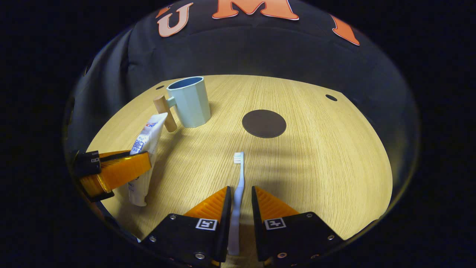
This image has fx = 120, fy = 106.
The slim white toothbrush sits 137 mm from the camera.
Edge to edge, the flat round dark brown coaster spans 87 mm.
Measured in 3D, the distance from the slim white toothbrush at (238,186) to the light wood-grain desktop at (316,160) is 129 mm.
